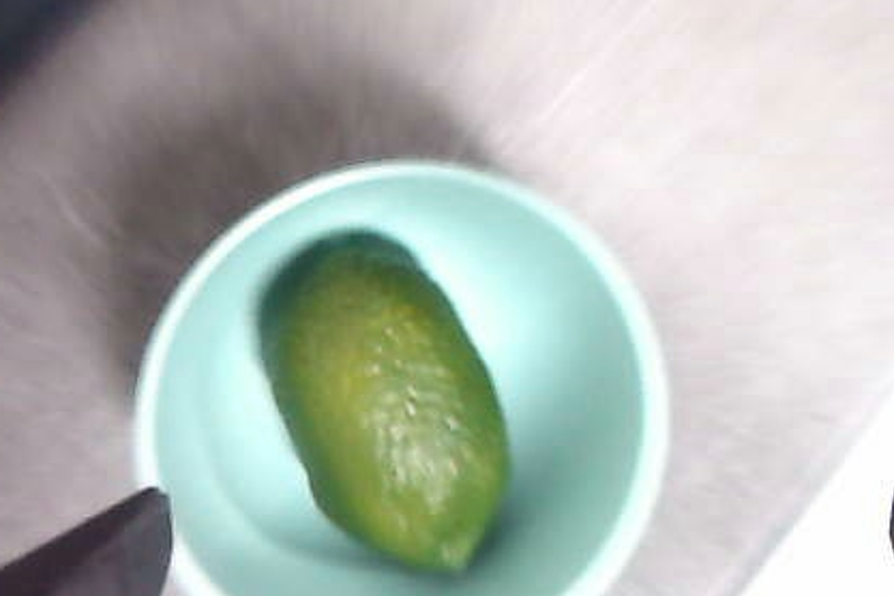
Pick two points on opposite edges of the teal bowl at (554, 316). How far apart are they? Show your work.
Actual span: about 12.4 cm
Edge pixels: (138, 427), (667, 427)
Span in the image = 667 - 138 = 529 px
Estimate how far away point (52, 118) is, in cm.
25.5
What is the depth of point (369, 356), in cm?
23.2
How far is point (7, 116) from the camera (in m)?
0.253
